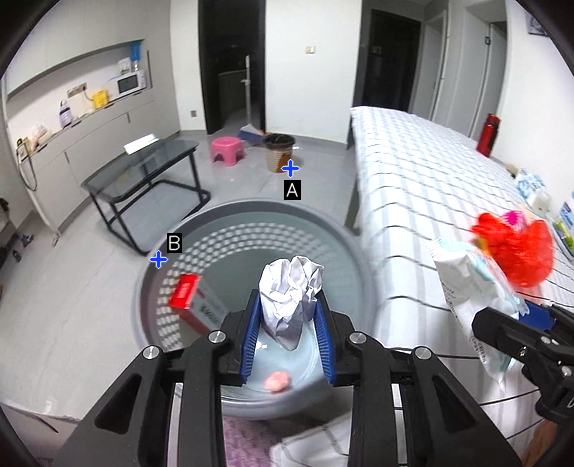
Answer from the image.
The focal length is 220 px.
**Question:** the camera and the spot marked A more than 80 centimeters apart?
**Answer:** Yes.

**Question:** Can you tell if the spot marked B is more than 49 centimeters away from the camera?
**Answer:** No.

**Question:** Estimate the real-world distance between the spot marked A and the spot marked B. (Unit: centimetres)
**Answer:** Looks like 172.8 centimeters.

